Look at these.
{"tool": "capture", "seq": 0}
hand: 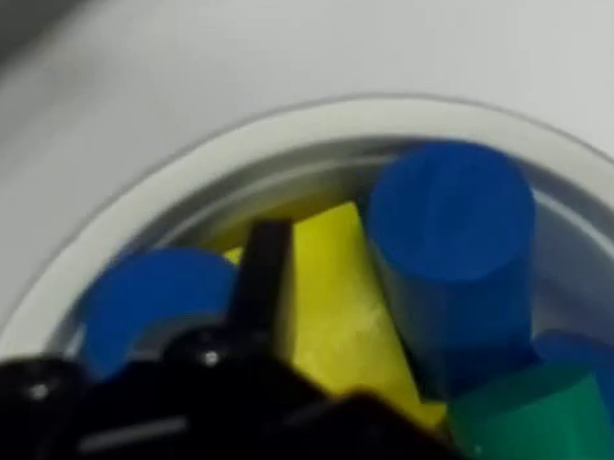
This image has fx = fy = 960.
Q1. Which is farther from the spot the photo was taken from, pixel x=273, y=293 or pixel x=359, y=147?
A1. Pixel x=359, y=147

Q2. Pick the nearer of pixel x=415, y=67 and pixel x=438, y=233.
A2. Pixel x=438, y=233

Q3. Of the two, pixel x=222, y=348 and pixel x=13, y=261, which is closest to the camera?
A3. Pixel x=222, y=348

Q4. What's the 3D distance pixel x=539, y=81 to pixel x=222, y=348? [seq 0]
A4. 150 mm

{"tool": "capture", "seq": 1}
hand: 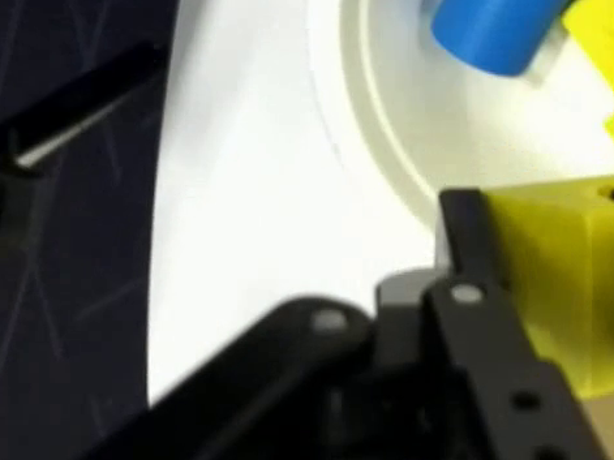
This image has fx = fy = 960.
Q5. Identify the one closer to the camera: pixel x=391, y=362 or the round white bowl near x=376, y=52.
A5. Pixel x=391, y=362

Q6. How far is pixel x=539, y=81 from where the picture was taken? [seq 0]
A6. 239 mm

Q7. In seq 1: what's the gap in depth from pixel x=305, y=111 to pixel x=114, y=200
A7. 930 mm

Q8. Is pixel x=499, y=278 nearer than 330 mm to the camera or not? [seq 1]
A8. Yes

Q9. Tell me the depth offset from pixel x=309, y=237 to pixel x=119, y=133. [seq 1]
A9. 850 mm

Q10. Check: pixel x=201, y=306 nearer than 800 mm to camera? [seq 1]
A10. Yes

